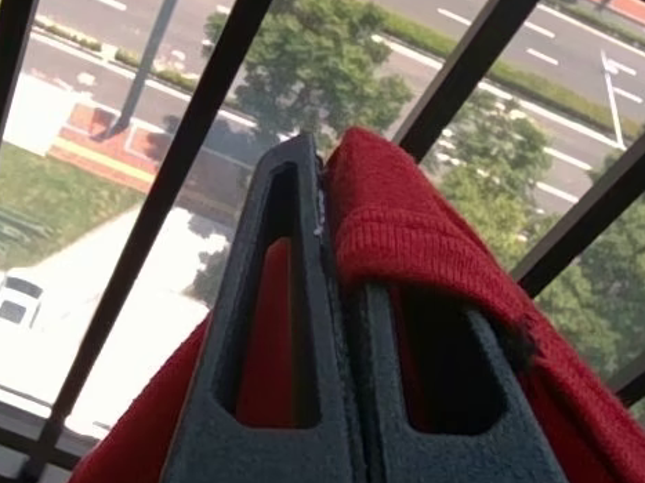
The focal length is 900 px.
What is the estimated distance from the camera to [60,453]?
958 millimetres

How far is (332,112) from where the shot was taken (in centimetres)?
62.4

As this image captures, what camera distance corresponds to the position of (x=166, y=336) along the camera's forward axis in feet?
2.77

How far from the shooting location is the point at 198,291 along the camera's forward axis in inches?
31.22
